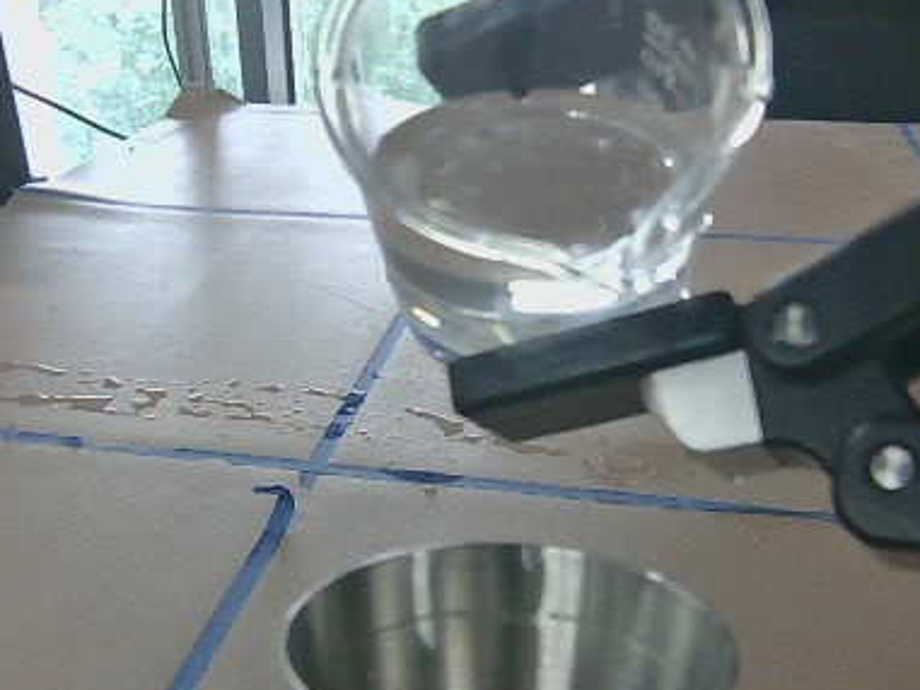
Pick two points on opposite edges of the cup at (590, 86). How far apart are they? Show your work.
True span ≈ 5.2 cm
Edge pixels: (337, 150), (768, 42)
Apparent span = √((768 - 337)² + (150 - 42)²) = 444 px
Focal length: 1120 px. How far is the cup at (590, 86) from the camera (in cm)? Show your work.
Depth = focal length · true span / apparent span = 1120 · 5.2 / 444 = 13.1 cm
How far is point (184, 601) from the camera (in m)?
0.477
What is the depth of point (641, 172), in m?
0.136
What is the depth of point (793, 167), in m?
1.041
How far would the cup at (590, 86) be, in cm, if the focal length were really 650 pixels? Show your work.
Depth = focal length · true span / apparent span = 650 · 5.2 / 444 = 7.6 cm
